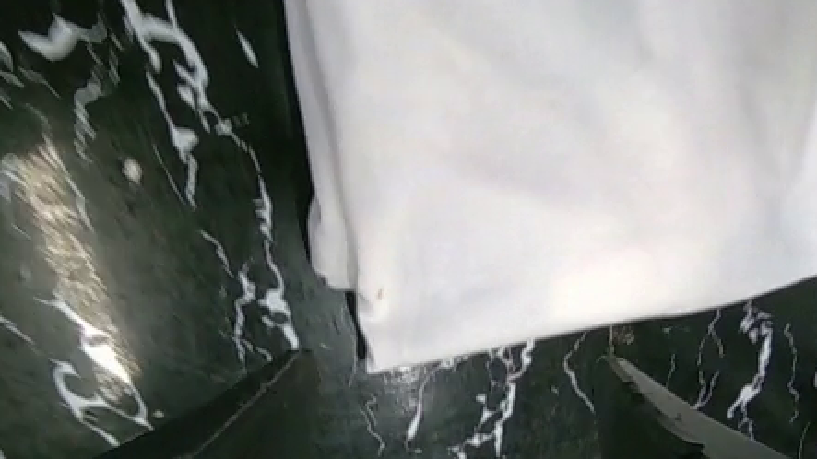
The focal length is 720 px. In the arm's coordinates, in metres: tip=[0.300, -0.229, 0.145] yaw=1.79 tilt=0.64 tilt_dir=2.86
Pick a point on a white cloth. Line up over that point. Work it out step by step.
White cloth: pixel (574, 41)
Where the gripper would land: (340, 226)
Error right in the image ~ 0.088 m
Error up in the image ~ 0.065 m
Image right, in the arm's axes = (cos(yaw), sin(yaw)) = (cos(1.79), sin(1.79)) = (-0.217, 0.976)
Image up, in the arm's axes = (-sin(yaw), cos(yaw)) = (-0.976, -0.217)
Move = error right * image right + error up * image up = 0.088 * (-0.217, 0.976) + 0.065 * (-0.976, -0.217) = (-0.083, 0.072) m
Target = tip + move = (0.300, -0.229) + (-0.083, 0.072) = (0.217, -0.157) m
Length of the move = sqrt((-0.083)**2 + 0.072**2) = 0.110 m
Already lined up (within 0.02 m)? 0.110 >= 0.02, so no
